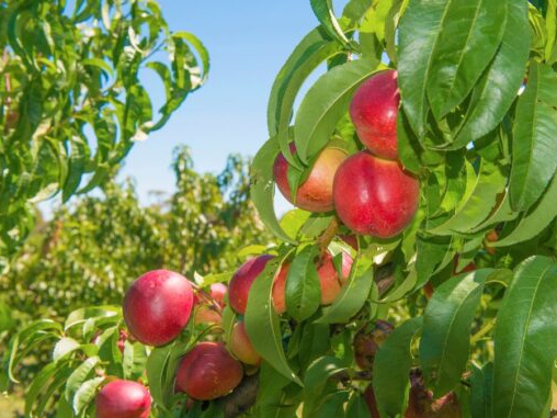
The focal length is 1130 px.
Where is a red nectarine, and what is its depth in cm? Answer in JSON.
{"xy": [377, 113], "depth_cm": 84.4}
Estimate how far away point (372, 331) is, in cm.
118.2
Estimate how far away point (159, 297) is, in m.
1.164
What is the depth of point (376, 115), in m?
0.847
